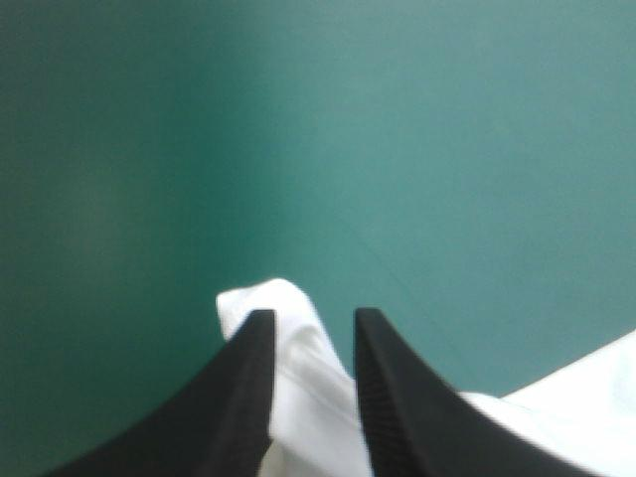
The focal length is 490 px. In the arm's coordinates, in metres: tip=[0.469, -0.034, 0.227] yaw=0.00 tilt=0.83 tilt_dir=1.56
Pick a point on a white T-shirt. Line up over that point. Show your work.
White T-shirt: at (309, 407)
Going straight down, the gripper lands at: (317, 401)
Gap right in the image ≈ -0.004 m
Gap up in the image ≈ -0.002 m
Image right, in the arm's axes = (cos(yaw), sin(yaw)) = (cos(0.00), sin(0.00)) = (1.000, 0.000)
Image up, in the arm's axes = (-sin(yaw), cos(yaw)) = (0.000, 1.000)
Move = gap right × image right + gap up × image up = -0.004 × (1.000, 0.000) + (-0.002) × (0.000, 1.000) = (-0.004, -0.002) m
Goal = tip + move = (0.469, -0.034) + (-0.004, -0.002) = (0.465, -0.036) m
Distance to move = √((-0.004)² + (-0.002)²) = 0.004 m
Lined up before the move (within 0.02 m)? 0.004 < 0.02, so yes
